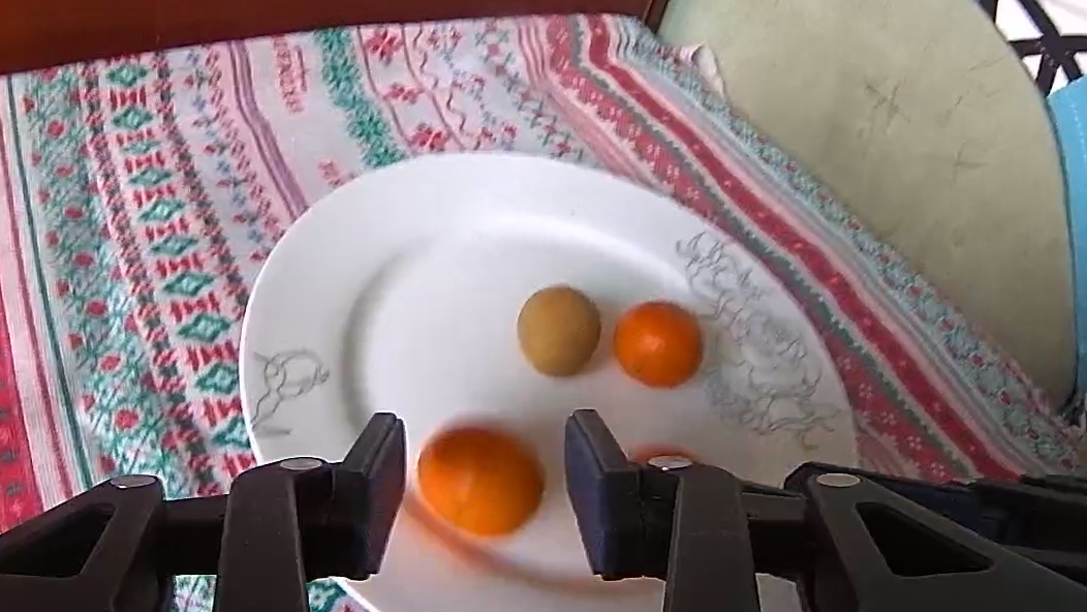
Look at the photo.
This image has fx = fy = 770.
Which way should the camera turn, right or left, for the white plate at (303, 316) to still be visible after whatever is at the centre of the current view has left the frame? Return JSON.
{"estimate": "left"}

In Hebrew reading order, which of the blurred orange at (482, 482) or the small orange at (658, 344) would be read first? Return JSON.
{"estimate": "the small orange"}

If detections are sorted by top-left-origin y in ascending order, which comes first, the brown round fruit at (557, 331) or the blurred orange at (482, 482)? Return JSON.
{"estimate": "the brown round fruit"}

